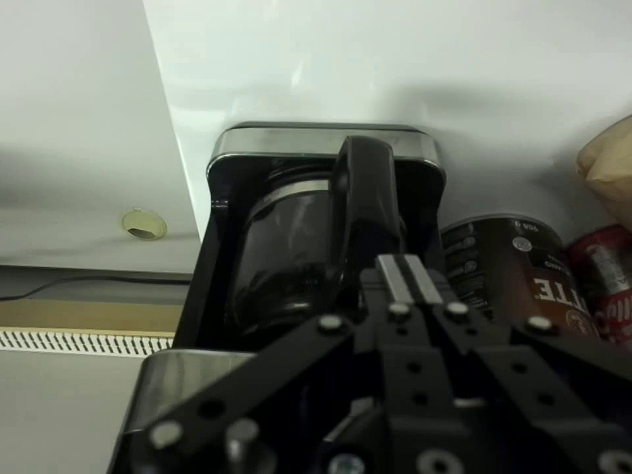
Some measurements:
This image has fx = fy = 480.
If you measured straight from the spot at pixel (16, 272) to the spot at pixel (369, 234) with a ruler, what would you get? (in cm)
77.7

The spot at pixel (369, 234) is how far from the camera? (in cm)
28.7

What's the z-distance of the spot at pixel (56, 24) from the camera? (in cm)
53.8

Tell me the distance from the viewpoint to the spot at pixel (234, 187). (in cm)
43.0

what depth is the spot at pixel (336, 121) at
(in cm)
43.1

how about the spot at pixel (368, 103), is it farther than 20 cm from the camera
Yes.

